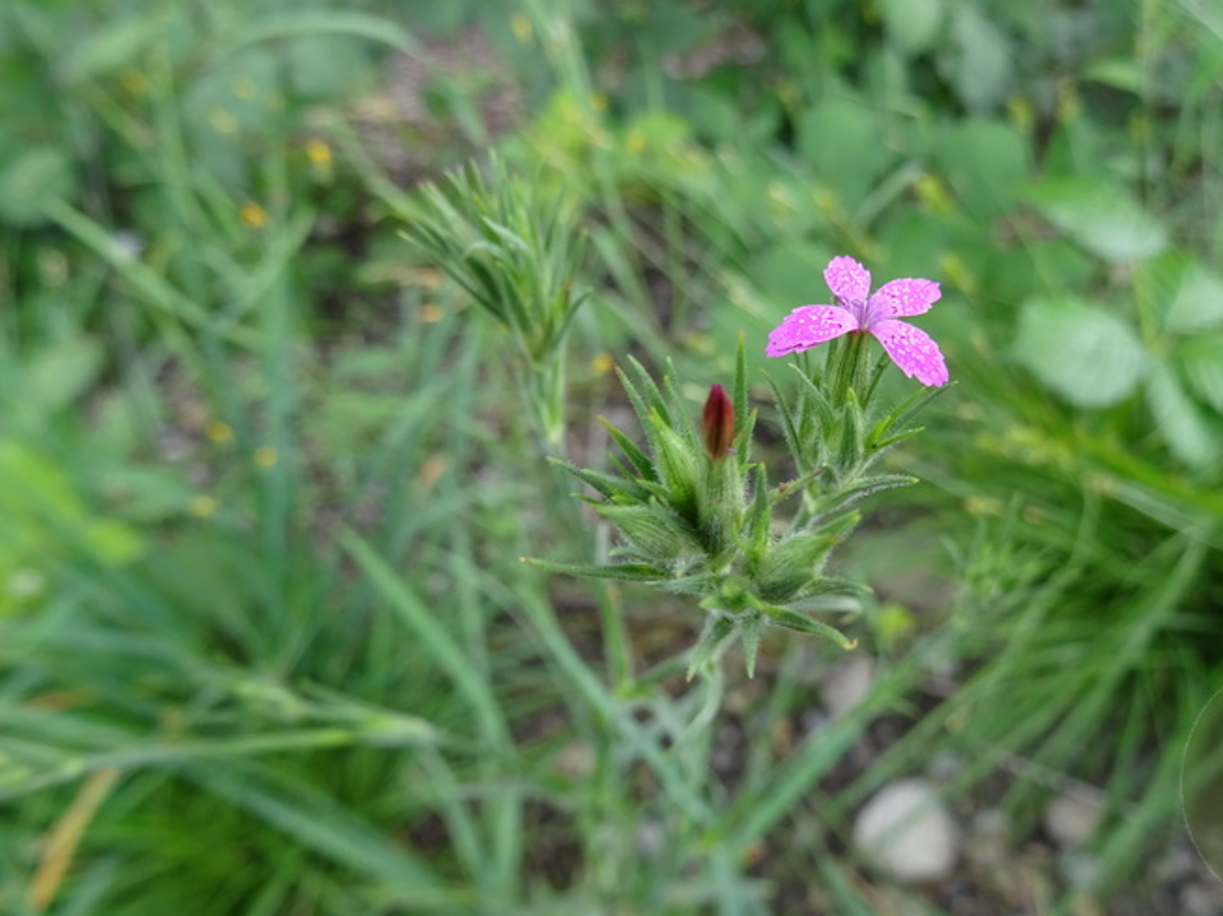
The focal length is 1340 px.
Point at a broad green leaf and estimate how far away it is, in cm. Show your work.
Position in the image: (1102, 219)
Edge pixels: (1035, 189), (1164, 247)
Size in pixels = sqrt((1164 - 1035)^2 + (247 - 189)^2) = 141 px
True size: about 2.3 cm
Depth = focal length * true size / size in pixels = 1340 * 2.3 / 141 = 21.9 cm
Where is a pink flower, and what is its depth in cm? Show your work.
Position in the image: (868, 320)
Edge pixels: (791, 313), (943, 354)
Size in pixels = sqrt((943 - 791)^2 + (354 - 313)^2) = 157 px
True size: about 1.4 cm
Depth = focal length * true size / size in pixels = 1340 * 1.4 / 157 = 11.9 cm
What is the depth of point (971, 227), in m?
0.232
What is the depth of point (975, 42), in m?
0.259
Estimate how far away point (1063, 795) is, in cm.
23.0
